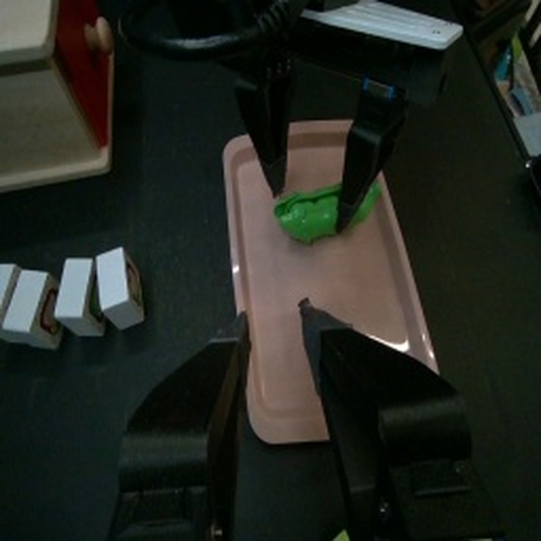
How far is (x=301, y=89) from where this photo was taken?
34.4cm

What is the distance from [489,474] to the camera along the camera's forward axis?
9.28 inches

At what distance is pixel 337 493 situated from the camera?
0.23 metres

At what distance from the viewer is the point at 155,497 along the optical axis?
69 mm

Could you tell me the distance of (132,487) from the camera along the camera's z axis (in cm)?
6.9

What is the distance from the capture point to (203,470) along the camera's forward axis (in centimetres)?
6.9

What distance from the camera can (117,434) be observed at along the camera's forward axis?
24.1cm

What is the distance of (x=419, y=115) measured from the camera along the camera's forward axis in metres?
0.34

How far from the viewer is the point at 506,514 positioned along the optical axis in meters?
0.23

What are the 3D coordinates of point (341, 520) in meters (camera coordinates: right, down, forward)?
(0.048, 0.128, 0.226)
